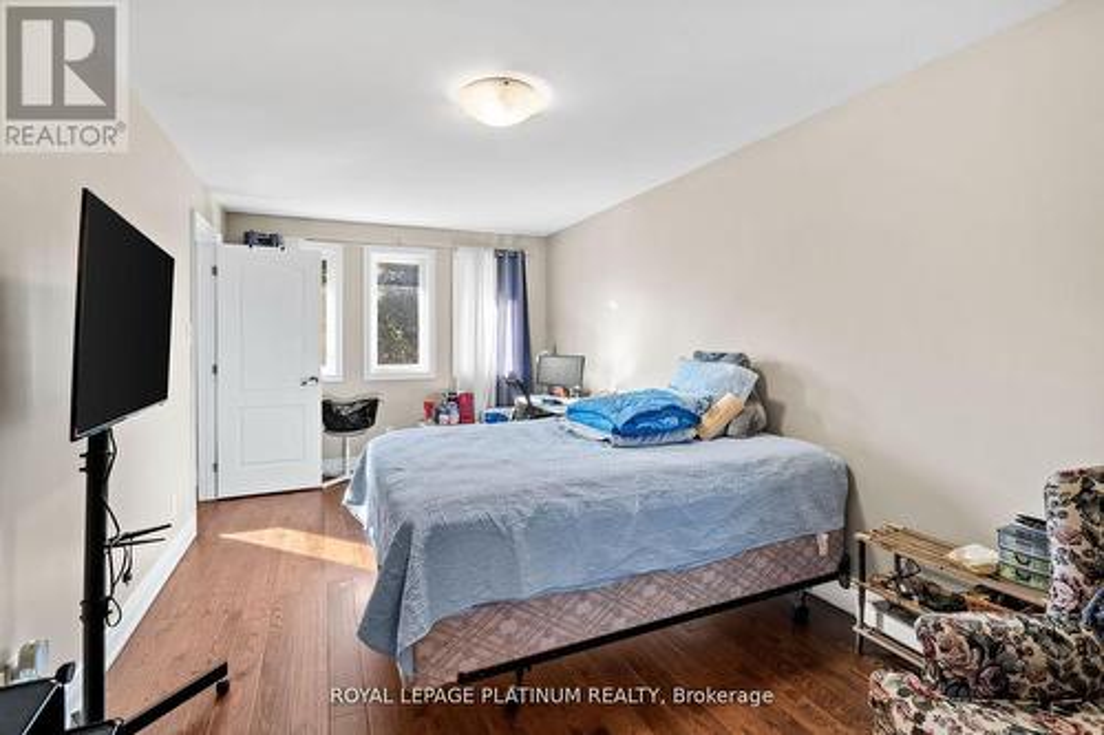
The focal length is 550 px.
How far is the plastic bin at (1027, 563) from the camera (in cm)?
177.6
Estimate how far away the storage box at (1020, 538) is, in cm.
178.7
